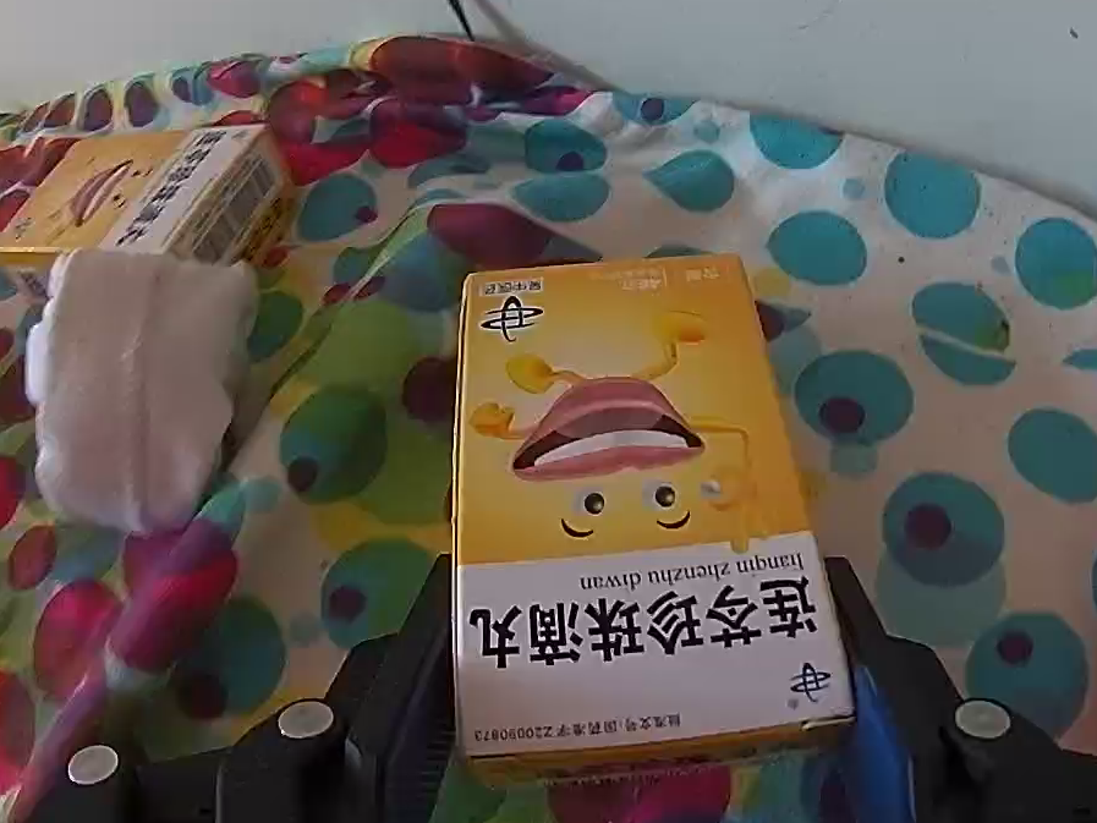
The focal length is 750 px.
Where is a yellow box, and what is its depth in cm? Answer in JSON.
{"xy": [638, 576], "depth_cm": 9.8}
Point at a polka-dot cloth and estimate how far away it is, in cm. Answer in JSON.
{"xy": [1019, 421], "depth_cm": 14.6}
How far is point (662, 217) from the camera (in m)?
0.181
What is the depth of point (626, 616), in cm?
9.4
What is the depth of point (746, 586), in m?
0.097
